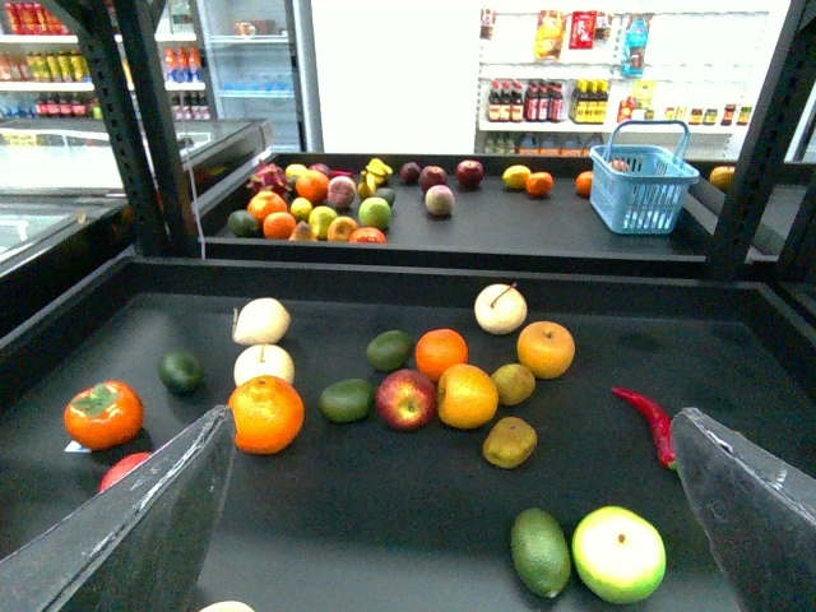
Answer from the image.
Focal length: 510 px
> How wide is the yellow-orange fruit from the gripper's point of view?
8.0 cm
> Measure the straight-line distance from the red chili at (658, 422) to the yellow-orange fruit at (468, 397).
25.5 cm
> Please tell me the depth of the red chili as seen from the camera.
66.8 cm
